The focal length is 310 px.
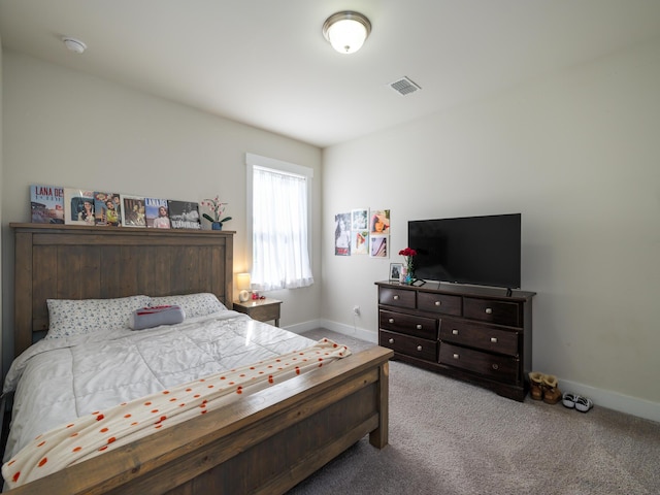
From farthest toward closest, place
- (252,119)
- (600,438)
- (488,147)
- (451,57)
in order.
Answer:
(252,119) → (488,147) → (451,57) → (600,438)

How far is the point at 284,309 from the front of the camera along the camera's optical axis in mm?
4281

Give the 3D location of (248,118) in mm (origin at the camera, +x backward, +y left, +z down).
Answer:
(-3637, 973, -1536)

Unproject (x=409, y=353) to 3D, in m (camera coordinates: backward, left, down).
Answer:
(-3.21, -0.84, 1.11)

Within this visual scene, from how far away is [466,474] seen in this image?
1742 millimetres

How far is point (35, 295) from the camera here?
239 centimetres

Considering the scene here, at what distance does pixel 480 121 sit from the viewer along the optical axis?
3162mm

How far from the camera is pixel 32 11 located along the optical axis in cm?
200

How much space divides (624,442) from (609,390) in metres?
0.56

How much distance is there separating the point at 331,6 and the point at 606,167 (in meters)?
2.45

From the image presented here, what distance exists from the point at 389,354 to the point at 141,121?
10.3ft

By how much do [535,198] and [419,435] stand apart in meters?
2.28

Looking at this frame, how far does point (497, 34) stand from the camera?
7.14ft

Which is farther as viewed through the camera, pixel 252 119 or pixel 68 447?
pixel 252 119

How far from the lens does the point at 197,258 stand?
10.7 ft

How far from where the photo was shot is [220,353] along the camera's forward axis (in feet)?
6.51

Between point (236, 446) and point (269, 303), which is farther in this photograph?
point (269, 303)

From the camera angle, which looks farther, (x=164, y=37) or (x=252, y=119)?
(x=252, y=119)

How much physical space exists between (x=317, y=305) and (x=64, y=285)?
9.96ft

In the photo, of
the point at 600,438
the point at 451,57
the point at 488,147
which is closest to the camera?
the point at 600,438

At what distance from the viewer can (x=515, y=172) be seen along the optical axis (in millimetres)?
2939

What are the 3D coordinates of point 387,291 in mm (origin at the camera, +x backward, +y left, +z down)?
(-3402, -636, 487)

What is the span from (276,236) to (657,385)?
12.7 feet
